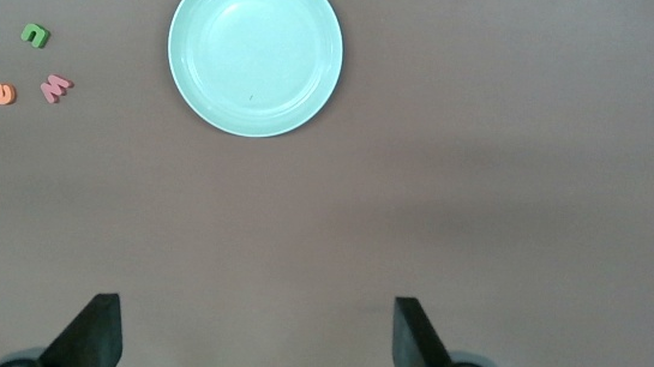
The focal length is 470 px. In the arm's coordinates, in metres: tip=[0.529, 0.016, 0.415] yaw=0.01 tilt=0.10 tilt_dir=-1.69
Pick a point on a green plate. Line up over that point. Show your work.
Green plate: at (253, 49)
Where the gripper would land: (283, 117)
Offset right in the image ≈ -0.034 m
Offset up in the image ≈ 0.080 m
Image right, in the arm's axes = (cos(yaw), sin(yaw)) = (cos(0.01), sin(0.01)) = (1.000, 0.010)
Image up, in the arm's axes = (-sin(yaw), cos(yaw)) = (-0.010, 1.000)
Move = offset right × image right + offset up × image up = -0.034 × (1.000, 0.010) + 0.080 × (-0.010, 1.000) = (-0.035, 0.080) m
New position = tip + move = (0.529, 0.016) + (-0.035, 0.080) = (0.494, 0.096) m
Length of the move = √((-0.035)² + 0.080²) = 0.087 m
Lined up before moving (within 0.02 m)? 0.087 ≥ 0.02, so no
